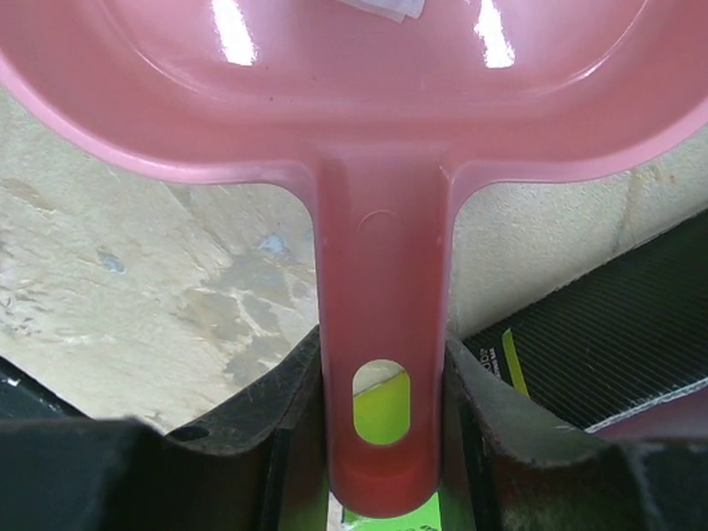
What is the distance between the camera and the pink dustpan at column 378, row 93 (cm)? 12.3cm
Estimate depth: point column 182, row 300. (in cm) 18.7cm
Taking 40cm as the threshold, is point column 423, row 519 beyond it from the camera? no
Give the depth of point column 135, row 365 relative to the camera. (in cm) 21.1cm
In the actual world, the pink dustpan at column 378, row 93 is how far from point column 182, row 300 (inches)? 4.2in
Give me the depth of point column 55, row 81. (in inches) 3.9in
